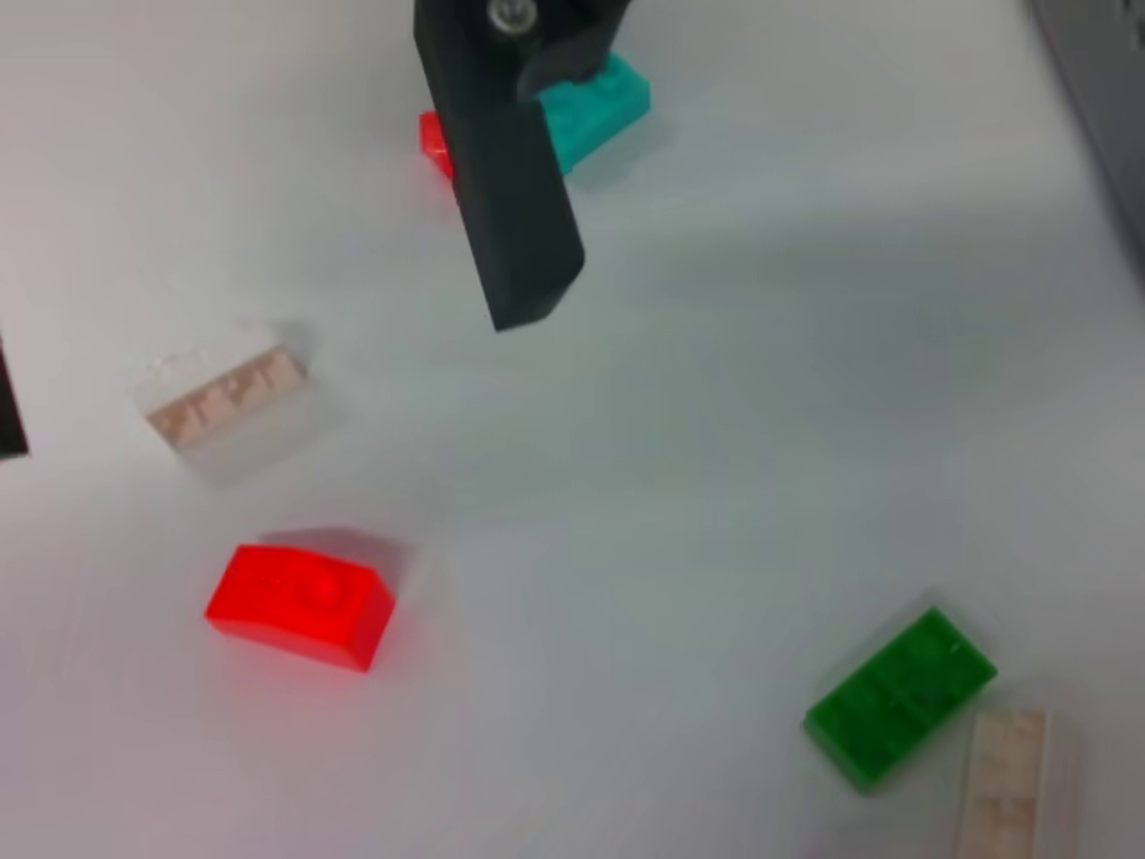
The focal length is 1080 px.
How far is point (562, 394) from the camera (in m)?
0.235
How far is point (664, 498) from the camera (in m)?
0.223
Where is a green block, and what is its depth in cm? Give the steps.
Position in the image: (900, 693)
Endpoints: (831, 758), (966, 638)
Size in the image = √((966 − 831)² + (758 − 638)²) = 181 px
Actual size ≈ 3.3 cm
Distance from the camera = focal length × actual size ÷ size in the image = 1080 × 3.3 ÷ 181 = 19.7 cm
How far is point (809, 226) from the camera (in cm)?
25.1
